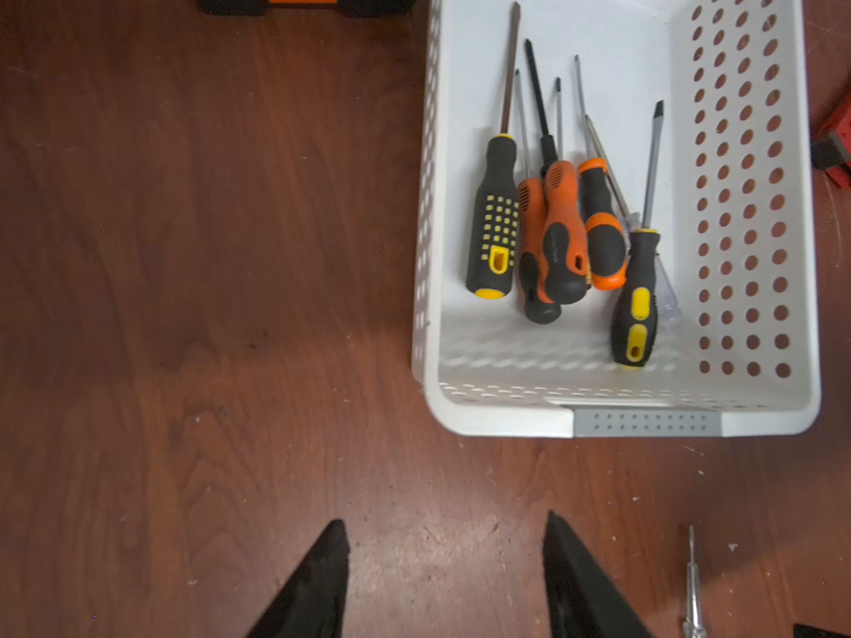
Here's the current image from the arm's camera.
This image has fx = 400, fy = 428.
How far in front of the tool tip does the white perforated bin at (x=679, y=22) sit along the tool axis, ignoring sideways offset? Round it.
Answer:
~30 centimetres.
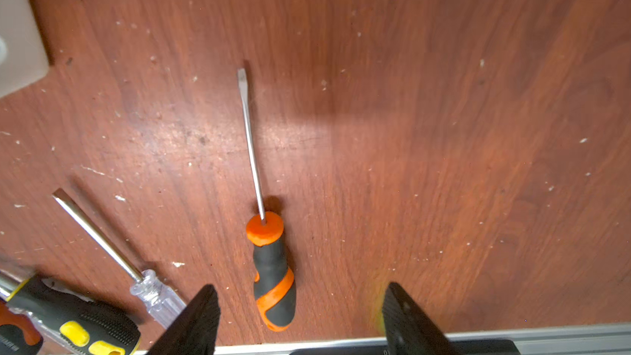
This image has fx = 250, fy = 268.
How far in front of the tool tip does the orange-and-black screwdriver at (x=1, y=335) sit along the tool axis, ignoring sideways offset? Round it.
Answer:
~4 centimetres.
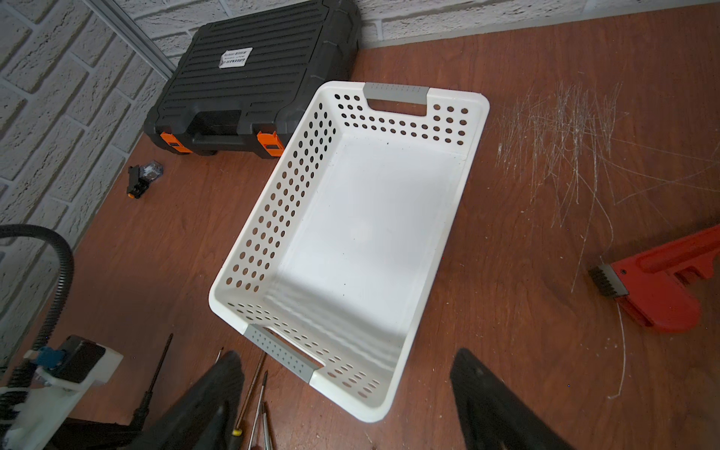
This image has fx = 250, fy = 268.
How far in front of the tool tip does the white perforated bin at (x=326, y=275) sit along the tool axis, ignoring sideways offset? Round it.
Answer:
~20 centimetres.
